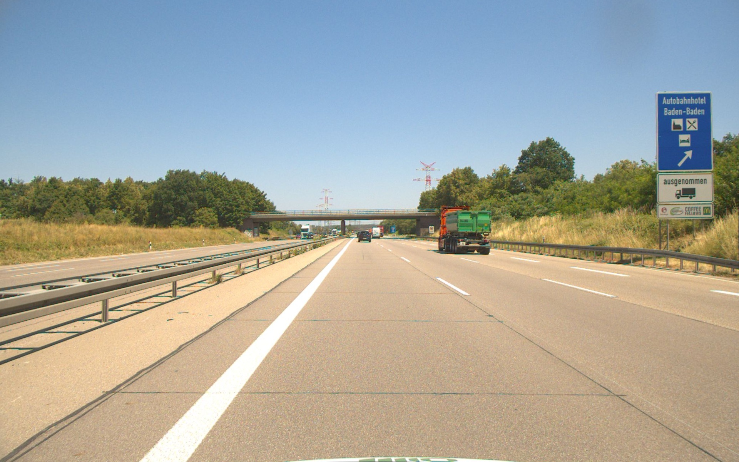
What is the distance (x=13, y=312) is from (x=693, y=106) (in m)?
34.3

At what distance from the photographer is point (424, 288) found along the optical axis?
55.6 ft

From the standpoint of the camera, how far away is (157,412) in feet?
17.2

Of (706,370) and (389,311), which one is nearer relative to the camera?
(706,370)

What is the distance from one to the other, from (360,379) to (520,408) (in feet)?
5.71

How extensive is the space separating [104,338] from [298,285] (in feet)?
30.0

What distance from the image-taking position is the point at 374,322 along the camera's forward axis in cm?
1057

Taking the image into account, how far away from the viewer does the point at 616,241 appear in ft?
127

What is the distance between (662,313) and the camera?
12.2 m

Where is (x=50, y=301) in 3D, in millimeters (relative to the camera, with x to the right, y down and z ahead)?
(-4145, 904, 7930)

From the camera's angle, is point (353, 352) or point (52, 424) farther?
point (353, 352)

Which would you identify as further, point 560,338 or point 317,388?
point 560,338

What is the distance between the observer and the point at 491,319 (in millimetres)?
11141

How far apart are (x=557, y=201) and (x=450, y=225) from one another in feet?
87.6

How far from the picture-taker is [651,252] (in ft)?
103

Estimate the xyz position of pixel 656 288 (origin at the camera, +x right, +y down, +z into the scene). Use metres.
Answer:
(8.06, 1.67, 17.82)

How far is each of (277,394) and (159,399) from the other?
1061 millimetres

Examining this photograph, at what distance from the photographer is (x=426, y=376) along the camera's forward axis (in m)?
6.63

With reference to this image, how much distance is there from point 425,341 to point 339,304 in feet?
15.1

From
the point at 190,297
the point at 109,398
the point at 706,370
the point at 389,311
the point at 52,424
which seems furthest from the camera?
the point at 190,297

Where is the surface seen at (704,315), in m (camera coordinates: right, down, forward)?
(6.36, 1.62, 12.01)

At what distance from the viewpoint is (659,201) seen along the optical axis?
108 feet

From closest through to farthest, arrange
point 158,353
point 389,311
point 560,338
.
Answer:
point 158,353 → point 560,338 → point 389,311
